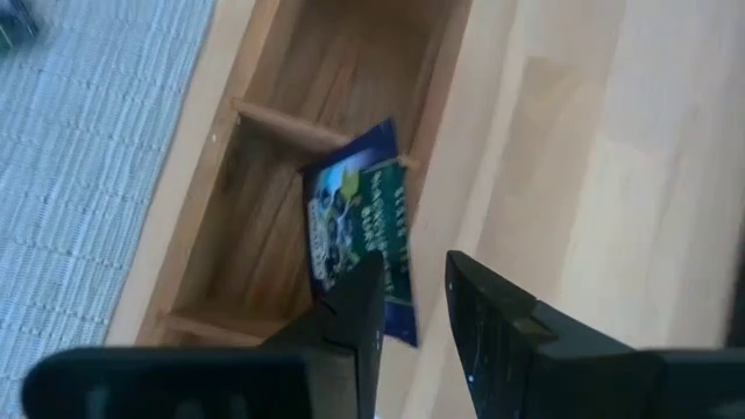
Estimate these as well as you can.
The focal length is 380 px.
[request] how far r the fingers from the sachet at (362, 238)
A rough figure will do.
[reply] Around 2 centimetres, I'd say.
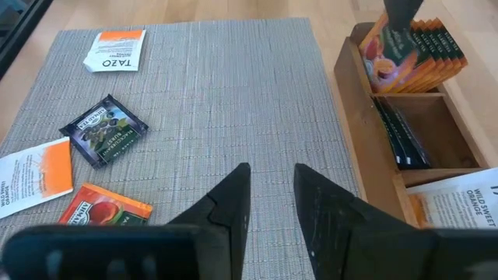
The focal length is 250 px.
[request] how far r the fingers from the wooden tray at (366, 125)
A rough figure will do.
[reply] Around 16 centimetres, I'd say.
